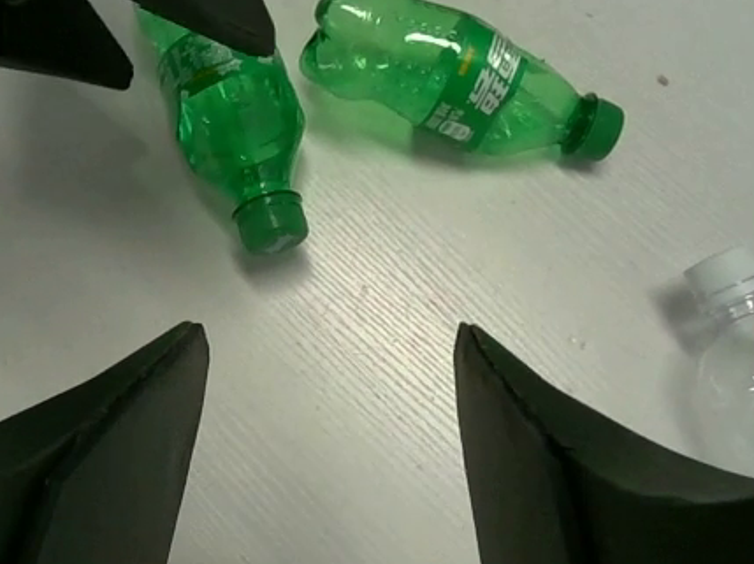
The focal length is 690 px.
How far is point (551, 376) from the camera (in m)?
0.33
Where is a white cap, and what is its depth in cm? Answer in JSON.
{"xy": [723, 278], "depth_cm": 29.6}
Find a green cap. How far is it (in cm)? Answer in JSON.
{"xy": [271, 218], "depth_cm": 29.9}
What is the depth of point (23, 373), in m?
0.32
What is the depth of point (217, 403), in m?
0.32
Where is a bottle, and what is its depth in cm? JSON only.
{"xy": [396, 50], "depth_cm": 30.9}
